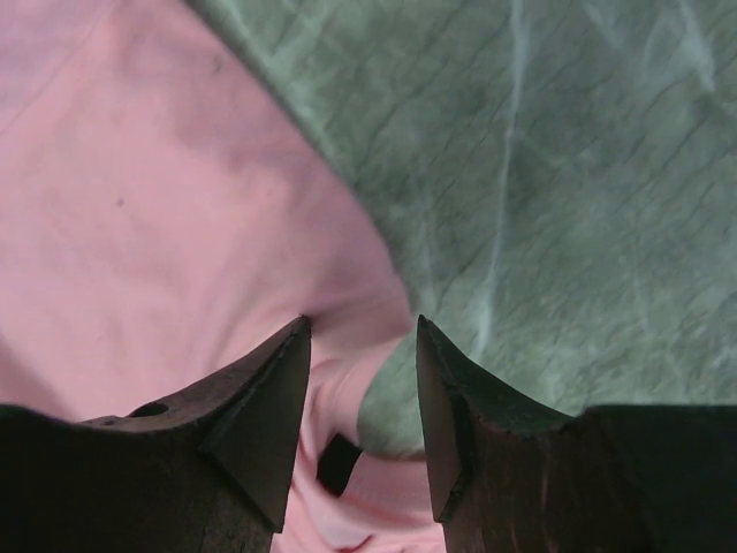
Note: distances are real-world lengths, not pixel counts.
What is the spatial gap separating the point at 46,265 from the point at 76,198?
30 millimetres

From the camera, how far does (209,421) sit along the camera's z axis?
0.228 feet

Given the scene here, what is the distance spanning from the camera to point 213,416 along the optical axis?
0.073 metres

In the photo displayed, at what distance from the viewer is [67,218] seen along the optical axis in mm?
149

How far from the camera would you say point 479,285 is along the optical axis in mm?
164

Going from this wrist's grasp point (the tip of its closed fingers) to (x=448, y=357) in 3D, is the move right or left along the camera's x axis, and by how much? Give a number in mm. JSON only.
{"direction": "right", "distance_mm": 22}

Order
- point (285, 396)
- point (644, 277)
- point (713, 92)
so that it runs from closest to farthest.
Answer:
point (285, 396) → point (713, 92) → point (644, 277)

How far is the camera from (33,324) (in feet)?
0.548

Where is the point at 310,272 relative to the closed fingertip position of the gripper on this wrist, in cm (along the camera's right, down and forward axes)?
(-1.8, -1.9, 1.0)

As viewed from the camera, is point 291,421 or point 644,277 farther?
point 644,277

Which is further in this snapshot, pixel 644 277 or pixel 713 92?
pixel 644 277

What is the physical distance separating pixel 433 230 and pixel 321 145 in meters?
0.046

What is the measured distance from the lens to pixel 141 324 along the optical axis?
168mm

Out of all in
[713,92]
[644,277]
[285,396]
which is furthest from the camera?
[644,277]

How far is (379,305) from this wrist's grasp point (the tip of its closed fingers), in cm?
1.9

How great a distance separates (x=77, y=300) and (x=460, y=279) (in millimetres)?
139

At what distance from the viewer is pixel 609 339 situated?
176mm

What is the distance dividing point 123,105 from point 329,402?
0.128 metres

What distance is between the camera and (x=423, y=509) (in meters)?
0.205

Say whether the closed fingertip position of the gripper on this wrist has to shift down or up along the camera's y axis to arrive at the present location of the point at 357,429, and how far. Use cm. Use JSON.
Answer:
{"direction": "down", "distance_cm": 4.8}

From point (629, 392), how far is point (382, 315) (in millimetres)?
111

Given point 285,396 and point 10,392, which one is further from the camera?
point 10,392

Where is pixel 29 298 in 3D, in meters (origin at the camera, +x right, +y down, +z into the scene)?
(-0.126, 0.009, 0.162)

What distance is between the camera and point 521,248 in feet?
0.517

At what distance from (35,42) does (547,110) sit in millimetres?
149

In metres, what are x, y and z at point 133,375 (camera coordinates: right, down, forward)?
(-0.097, 0.040, 0.178)

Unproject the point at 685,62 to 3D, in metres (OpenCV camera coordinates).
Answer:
(0.091, -0.063, 0.132)
